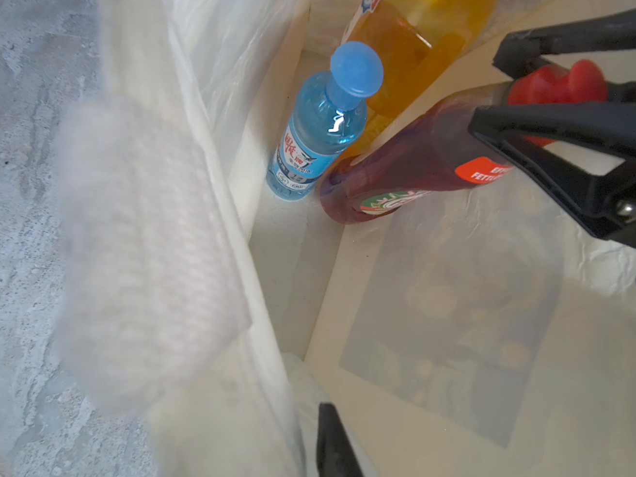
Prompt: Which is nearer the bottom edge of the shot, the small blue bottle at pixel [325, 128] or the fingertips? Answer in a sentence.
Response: The fingertips are nearer the bottom of the shot than the small blue bottle at pixel [325, 128].

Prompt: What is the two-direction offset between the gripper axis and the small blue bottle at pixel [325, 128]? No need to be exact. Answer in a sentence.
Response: To line the gripper up with the small blue bottle at pixel [325, 128] in its own frame, it should move 1 centimeter to the right and 5 centimeters up.

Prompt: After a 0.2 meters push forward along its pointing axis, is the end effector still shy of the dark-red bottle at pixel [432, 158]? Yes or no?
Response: no

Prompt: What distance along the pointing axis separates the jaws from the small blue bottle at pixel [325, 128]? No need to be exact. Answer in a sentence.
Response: Depth-wise, along the approach, the small blue bottle at pixel [325, 128] lies in front of the fingers by 15 centimeters.

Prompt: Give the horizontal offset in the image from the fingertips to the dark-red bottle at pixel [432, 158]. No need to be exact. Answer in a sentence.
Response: In the left-right direction, the dark-red bottle at pixel [432, 158] is displaced from the claw by 7 centimeters to the right.

